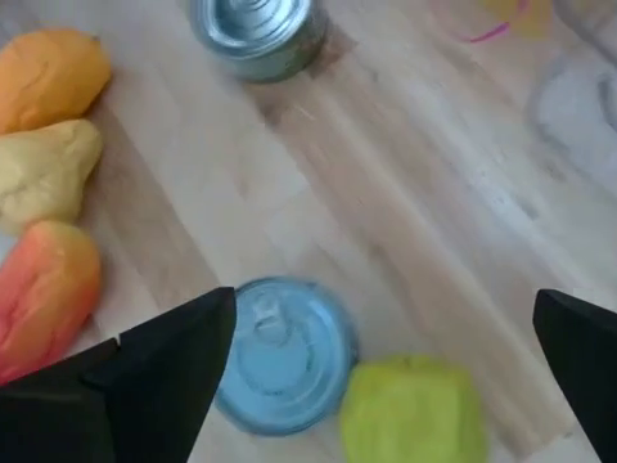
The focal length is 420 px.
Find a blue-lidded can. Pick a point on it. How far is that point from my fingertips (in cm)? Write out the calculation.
Where the fingertips would meet: pixel (387, 304), depth ≈ 10.9 cm
Blue-lidded can: pixel (293, 351), depth ≈ 23.0 cm
Forward = object depth − fingertip depth = 23.0 − 10.9 = 12.1 cm
Right of the fingertips ≈ -4.0 cm
Down from the fingertips ≈ 4.7 cm
Total distance = √(forward² + right² + down²) = √(12.1² + (-4.0)² + 4.7²) = 13.6 cm
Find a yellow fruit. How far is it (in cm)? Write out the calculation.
Position in the image: (26, 169)
Edge pixels: (23, 133), (41, 218)
Apparent span = √((41 − 23)² + (218 − 133)²) = 87 px
True span ≈ 5.5 cm
Depth = focal length × true span ÷ apparent span = 420 × 5.5 ÷ 87 = 26.6 cm
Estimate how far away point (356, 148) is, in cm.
27.3
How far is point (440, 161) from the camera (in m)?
0.26
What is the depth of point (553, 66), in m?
0.26
